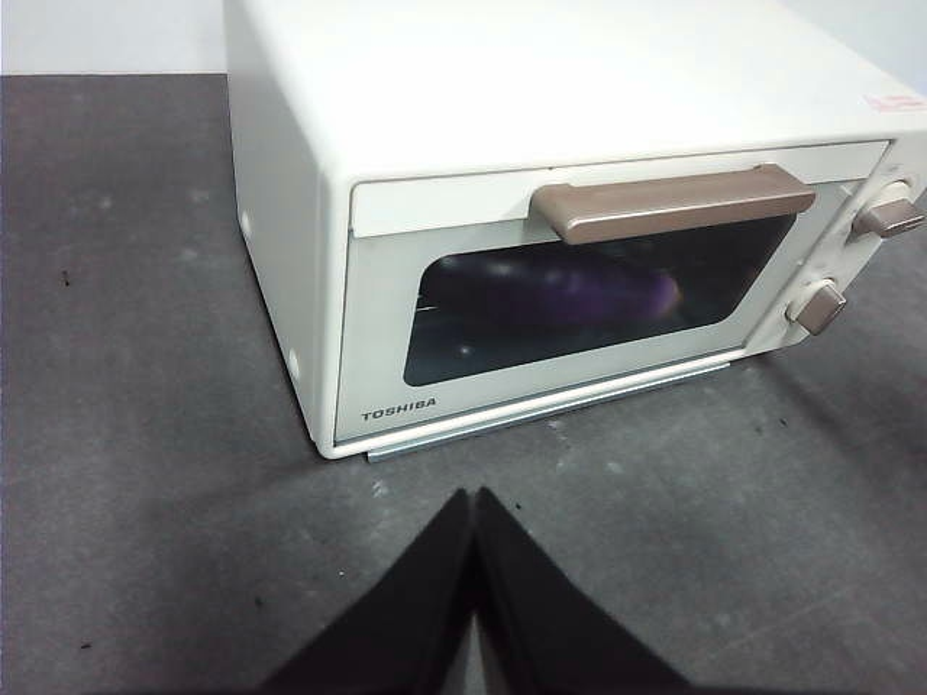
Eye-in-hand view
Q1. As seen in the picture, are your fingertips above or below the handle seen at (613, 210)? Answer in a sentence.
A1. In the picture, the fingertips are below the handle seen at (613, 210).

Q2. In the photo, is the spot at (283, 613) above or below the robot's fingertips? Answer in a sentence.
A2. The spot at (283, 613) appears below the robot's fingertips in the photo.

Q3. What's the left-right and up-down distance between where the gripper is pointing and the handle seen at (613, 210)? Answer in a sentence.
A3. Pointing the fingers straight at the handle seen at (613, 210) calls for a shift of 5.3 centimetres right and 3.1 centimetres up.

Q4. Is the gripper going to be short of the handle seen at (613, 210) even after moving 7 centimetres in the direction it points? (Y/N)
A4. Y

